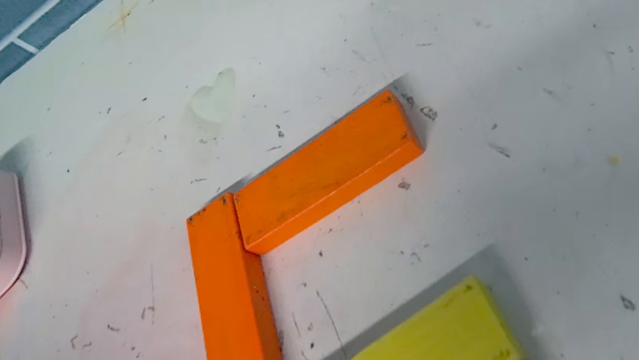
The physical width of the orange bar seen at (x=370, y=142) comes out to 0.031 m.
Taking its longest dimension, the orange bar seen at (x=370, y=142) measures about 0.090 m.
The camera is separated from the orange bar seen at (x=370, y=142) by 0.226 m.
